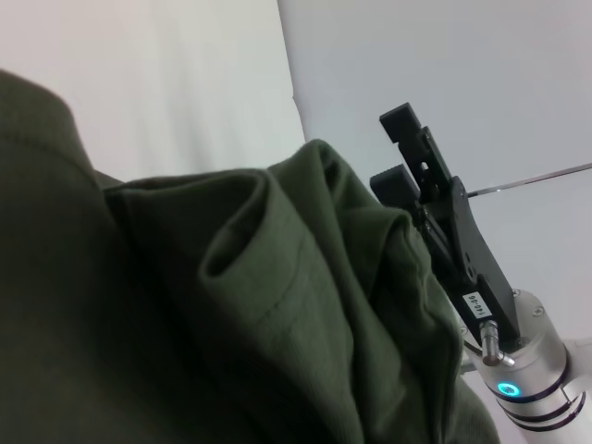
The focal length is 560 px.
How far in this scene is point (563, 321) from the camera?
626mm

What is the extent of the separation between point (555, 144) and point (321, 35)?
1.039ft

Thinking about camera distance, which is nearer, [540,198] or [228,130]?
[228,130]

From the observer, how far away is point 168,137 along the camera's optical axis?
0.341 m

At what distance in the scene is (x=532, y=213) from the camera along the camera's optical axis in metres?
0.646

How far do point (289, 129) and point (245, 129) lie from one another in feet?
0.564

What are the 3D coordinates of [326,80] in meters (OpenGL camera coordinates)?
(0.048, 0.187, -0.730)

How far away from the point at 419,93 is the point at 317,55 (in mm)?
143

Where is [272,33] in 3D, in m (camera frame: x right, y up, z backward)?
(-0.021, 0.234, -0.691)

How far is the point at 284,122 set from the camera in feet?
2.117

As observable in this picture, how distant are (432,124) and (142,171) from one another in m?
0.470

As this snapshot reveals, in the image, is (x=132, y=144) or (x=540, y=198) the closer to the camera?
(x=132, y=144)

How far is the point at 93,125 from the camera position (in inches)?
10.45

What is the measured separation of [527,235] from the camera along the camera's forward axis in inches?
25.41

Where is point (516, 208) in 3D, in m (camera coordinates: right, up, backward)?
(0.260, 0.020, -0.651)

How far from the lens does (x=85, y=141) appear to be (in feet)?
0.840

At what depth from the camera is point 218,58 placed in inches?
18.43

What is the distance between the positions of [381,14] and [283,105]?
0.608 feet

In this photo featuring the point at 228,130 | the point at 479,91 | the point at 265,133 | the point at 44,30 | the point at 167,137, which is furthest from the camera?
the point at 479,91

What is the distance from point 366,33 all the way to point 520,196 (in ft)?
0.910

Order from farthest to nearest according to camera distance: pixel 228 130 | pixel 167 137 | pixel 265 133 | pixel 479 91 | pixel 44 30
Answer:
1. pixel 479 91
2. pixel 265 133
3. pixel 228 130
4. pixel 167 137
5. pixel 44 30

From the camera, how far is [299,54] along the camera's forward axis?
74.4 cm

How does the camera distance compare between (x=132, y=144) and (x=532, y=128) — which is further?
(x=532, y=128)
